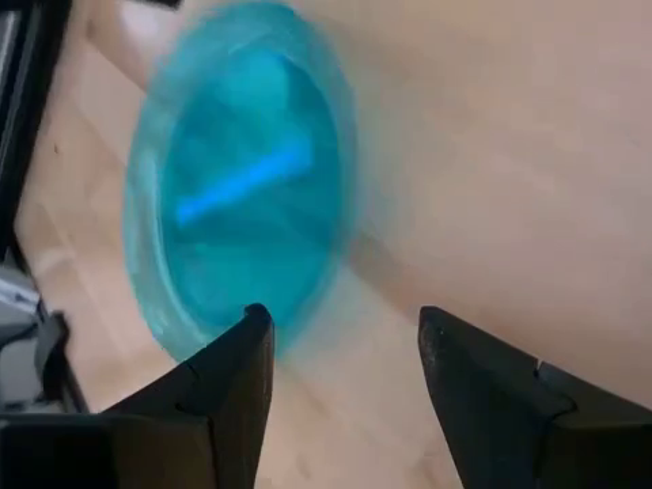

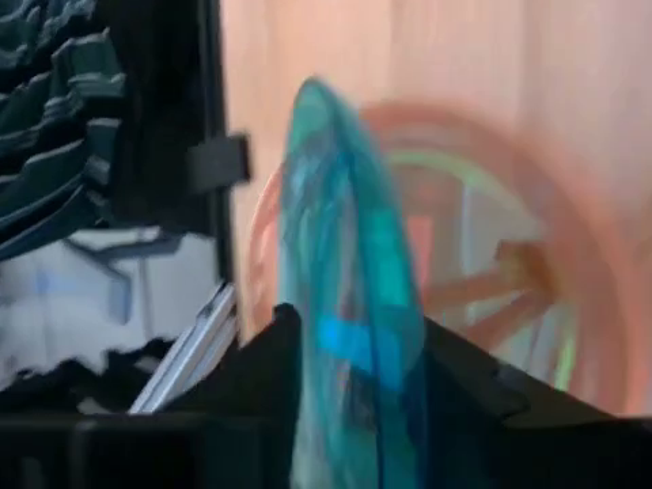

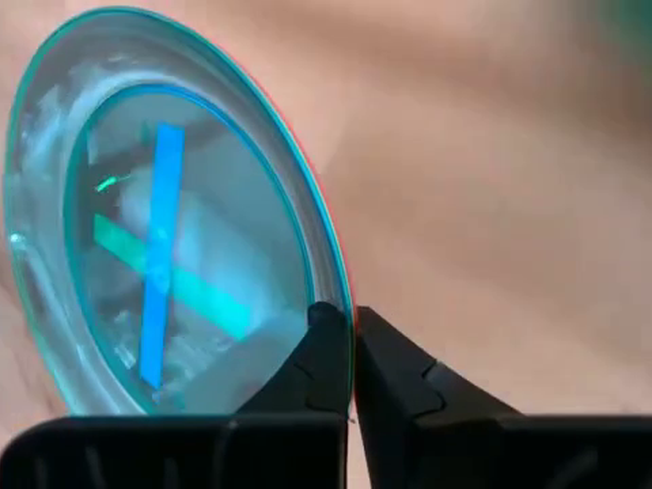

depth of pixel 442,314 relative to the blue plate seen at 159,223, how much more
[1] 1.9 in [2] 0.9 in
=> 1
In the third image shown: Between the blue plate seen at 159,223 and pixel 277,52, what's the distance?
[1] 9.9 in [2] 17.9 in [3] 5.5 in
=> 3
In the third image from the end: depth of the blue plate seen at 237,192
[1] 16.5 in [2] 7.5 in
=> 2
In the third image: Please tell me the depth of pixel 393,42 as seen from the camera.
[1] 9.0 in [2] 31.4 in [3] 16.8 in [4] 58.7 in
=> 1
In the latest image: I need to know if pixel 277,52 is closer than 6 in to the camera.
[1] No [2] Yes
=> 1
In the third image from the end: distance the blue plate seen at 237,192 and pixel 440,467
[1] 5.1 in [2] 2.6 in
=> 1
